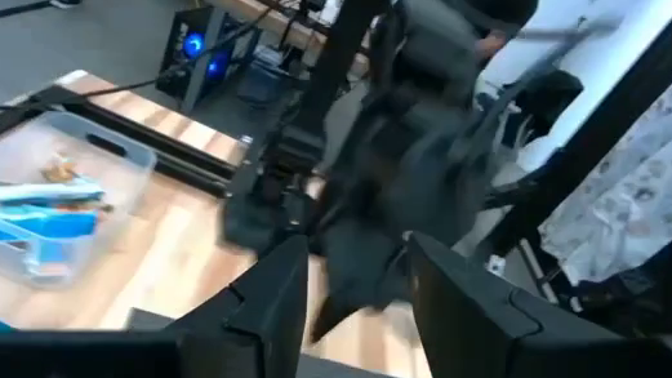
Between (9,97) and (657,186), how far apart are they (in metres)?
3.288

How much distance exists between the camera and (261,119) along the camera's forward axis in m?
2.506

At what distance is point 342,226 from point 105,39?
3039 mm

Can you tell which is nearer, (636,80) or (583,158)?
(636,80)

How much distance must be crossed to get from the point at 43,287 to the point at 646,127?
3.008 m

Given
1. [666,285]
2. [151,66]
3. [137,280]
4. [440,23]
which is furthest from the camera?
[151,66]

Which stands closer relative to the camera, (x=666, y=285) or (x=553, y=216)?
(x=666, y=285)

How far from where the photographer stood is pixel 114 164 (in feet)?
1.942

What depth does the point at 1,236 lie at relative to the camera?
403 mm

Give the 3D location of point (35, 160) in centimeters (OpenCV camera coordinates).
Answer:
(-39.5, -3.7, 53.1)

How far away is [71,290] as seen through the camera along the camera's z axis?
42.4cm

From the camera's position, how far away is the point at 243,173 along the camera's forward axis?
681 mm

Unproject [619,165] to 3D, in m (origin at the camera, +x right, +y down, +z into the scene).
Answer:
(1.719, -0.141, 2.565)

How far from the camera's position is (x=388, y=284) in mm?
277

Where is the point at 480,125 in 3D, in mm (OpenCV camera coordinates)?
(84, -37, 244)

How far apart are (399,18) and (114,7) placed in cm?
361.0

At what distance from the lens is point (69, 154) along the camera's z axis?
0.566m

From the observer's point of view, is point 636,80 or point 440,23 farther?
point 636,80

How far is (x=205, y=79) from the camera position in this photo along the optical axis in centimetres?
213.2

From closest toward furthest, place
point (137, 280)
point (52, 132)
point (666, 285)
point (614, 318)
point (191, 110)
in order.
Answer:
point (137, 280) → point (52, 132) → point (666, 285) → point (614, 318) → point (191, 110)

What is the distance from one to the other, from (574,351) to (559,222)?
3161mm

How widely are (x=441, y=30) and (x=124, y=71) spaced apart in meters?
2.670

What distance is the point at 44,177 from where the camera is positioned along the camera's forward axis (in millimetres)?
518
